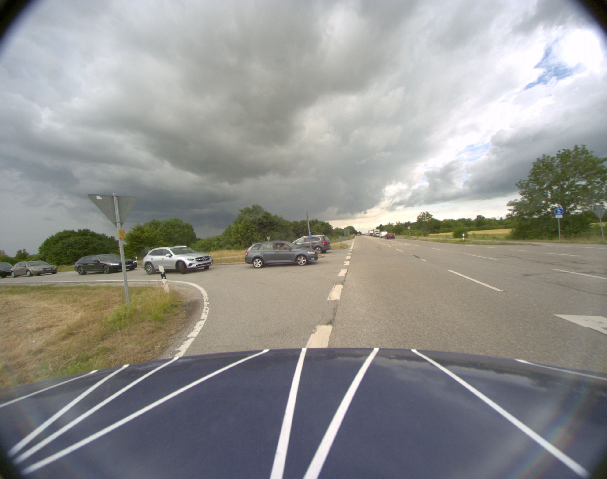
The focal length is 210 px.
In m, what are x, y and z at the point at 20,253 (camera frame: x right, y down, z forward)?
(-92.80, 3.86, 69.73)

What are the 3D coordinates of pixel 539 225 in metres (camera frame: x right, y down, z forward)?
(26.18, -1.83, 23.80)

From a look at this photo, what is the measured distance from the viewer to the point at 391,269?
30.8ft

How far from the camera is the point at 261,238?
43.1m

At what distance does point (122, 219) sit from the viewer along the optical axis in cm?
478

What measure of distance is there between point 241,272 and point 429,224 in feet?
182

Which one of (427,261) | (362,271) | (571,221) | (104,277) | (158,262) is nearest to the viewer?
(362,271)

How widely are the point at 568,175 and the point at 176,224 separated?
53751mm

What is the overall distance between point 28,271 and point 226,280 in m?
24.1

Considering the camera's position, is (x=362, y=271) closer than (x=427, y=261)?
Yes

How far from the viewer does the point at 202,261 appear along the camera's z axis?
12411mm

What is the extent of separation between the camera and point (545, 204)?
19981 mm

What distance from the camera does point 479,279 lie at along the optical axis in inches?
268

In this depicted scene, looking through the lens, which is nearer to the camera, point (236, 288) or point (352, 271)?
point (236, 288)

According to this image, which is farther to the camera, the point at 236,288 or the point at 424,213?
the point at 424,213

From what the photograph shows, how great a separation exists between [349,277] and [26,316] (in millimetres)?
10295

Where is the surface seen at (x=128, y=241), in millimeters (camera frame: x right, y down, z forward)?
(-28857, -15, 34872)

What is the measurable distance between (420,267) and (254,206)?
41.2 metres

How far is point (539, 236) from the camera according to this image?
863 inches

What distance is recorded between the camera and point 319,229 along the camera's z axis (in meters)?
54.8

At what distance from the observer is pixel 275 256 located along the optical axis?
38.4 feet

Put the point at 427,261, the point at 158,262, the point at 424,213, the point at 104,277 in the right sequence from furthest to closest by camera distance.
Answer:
the point at 424,213, the point at 104,277, the point at 158,262, the point at 427,261

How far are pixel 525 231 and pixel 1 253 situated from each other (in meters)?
123
